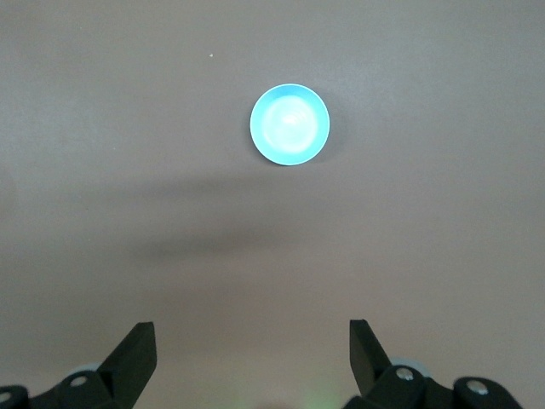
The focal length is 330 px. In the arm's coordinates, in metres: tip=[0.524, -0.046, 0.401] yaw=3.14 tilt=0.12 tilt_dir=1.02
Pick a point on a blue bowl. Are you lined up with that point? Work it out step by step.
Blue bowl: at (290, 117)
Spot straight below the gripper: (280, 189)
Gap right in the picture: about 0.018 m
Gap up in the picture: about 0.119 m
Picture right, in the arm's axes = (cos(yaw), sin(yaw)) = (cos(3.14), sin(3.14)) = (-1.000, 0.002)
Picture up, in the arm's axes = (-sin(yaw), cos(yaw)) = (-0.002, -1.000)
Move = gap right * picture right + gap up * picture up = 0.018 * (-1.000, 0.002) + 0.119 * (-0.002, -1.000) = (-0.018, -0.119) m
Target = tip + move = (0.524, -0.046) + (-0.018, -0.119) = (0.506, -0.165) m
Distance to move = sqrt((-0.018)^2 + (-0.119)^2) = 0.120 m
Lined up (within 0.02 m)? 0.120 >= 0.02, so no
